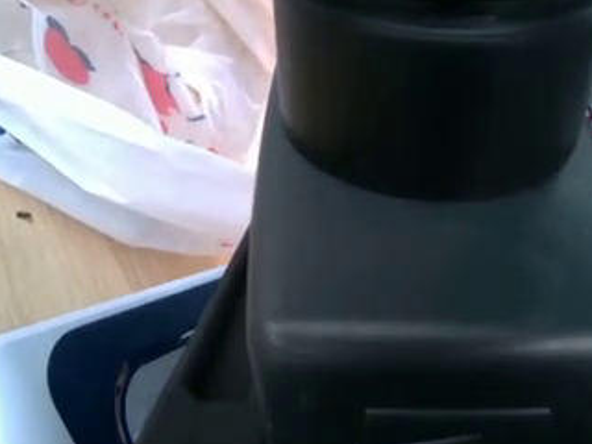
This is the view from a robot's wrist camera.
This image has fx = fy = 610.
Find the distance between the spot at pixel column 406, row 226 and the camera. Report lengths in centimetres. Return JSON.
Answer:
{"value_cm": 6.1}
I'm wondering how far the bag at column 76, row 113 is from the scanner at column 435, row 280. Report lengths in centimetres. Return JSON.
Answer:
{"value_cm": 17.5}
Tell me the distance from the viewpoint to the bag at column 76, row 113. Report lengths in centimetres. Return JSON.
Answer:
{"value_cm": 20.4}
